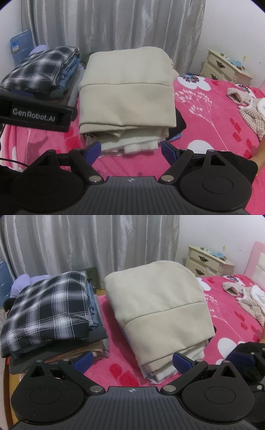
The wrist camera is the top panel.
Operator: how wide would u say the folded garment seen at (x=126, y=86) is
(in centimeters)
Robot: 19.5 centimeters
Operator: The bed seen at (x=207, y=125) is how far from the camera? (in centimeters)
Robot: 34.9 centimeters
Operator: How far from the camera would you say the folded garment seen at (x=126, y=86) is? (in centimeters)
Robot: 24.4 centimeters
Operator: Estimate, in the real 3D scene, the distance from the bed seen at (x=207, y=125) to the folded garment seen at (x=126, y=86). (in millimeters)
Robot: 293 millimeters
